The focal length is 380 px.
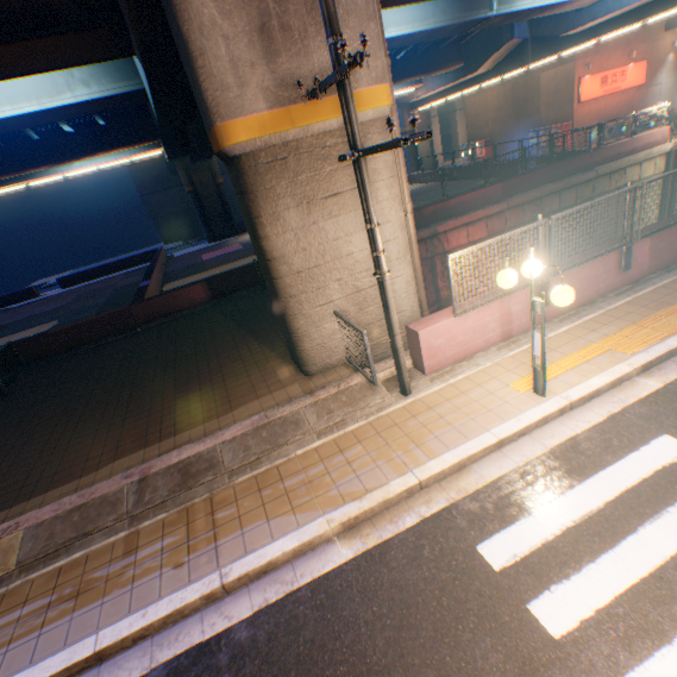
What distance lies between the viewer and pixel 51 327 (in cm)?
1962

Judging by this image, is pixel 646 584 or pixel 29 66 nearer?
pixel 646 584

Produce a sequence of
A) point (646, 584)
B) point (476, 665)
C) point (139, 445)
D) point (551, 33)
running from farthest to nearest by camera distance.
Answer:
point (551, 33) > point (139, 445) > point (646, 584) > point (476, 665)

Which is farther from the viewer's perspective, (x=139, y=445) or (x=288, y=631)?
(x=139, y=445)

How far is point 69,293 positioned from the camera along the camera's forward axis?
96.5 feet

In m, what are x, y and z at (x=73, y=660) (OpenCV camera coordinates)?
(-2.98, 3.62, 4.14)

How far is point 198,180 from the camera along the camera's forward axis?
3314cm

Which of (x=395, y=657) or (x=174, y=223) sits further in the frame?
(x=174, y=223)

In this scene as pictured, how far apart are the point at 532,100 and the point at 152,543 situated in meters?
39.2

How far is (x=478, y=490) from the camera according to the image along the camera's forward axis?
511 cm

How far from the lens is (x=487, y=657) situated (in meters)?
3.47

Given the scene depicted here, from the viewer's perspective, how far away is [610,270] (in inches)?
332

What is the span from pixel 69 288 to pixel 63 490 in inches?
1243

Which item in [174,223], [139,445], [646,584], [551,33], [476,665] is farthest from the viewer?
[174,223]

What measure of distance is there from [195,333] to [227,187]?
3675 centimetres

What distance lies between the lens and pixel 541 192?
20.0m

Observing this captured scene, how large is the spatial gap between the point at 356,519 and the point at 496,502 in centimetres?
184

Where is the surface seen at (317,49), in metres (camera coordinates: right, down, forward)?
(-0.35, -4.69, 6.34)

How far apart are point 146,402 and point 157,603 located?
5454mm

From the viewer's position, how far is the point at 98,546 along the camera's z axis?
5.58m

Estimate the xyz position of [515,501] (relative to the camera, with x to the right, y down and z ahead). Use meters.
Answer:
(2.27, 2.10, 4.84)

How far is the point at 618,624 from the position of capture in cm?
346

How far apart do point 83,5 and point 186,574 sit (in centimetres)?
1115
